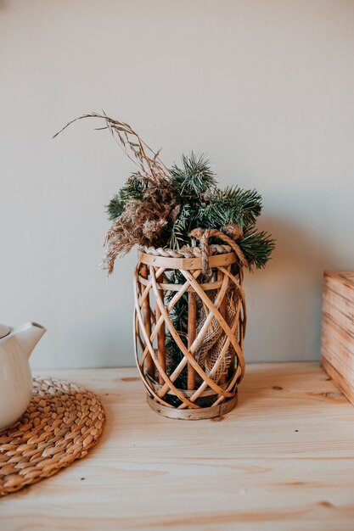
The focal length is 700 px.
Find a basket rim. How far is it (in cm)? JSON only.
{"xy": [185, 251], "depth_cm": 93.9}
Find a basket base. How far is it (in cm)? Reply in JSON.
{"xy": [193, 412], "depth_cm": 99.8}
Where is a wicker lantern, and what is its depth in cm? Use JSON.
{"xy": [204, 326], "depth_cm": 94.8}
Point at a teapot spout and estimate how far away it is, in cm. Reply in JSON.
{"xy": [29, 336], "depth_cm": 97.6}
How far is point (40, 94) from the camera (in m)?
1.09
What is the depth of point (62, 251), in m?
1.15
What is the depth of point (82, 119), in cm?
110.4
